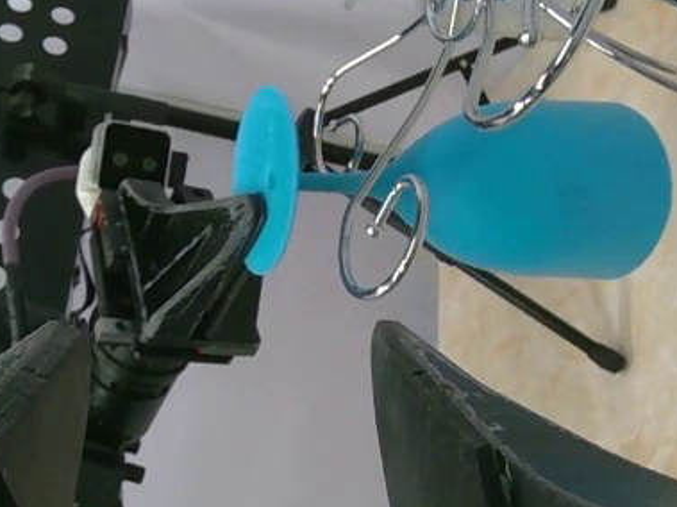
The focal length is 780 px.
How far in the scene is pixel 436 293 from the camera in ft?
3.432

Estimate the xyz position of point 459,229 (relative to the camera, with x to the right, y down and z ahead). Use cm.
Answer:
(4.9, -1.0, 32.9)

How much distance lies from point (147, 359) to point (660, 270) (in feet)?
1.411

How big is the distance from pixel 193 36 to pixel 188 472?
50.4 centimetres

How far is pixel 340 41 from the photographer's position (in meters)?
0.899

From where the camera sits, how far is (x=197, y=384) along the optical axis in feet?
2.955

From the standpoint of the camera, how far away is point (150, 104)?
2.189ft

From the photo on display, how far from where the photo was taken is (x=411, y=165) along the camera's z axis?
33.1 centimetres

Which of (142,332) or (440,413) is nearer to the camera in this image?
(440,413)

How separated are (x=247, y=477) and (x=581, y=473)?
0.845 metres

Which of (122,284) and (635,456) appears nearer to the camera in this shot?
(122,284)

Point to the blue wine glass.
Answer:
[559,190]

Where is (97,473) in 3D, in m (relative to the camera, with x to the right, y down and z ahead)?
(-0.130, 0.118, 0.405)

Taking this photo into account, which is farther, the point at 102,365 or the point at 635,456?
the point at 635,456

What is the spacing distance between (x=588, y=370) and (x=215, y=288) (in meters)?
0.455

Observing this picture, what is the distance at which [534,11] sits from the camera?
0.280 m

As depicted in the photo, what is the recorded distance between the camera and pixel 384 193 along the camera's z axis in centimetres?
33.5

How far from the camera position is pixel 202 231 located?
337 mm
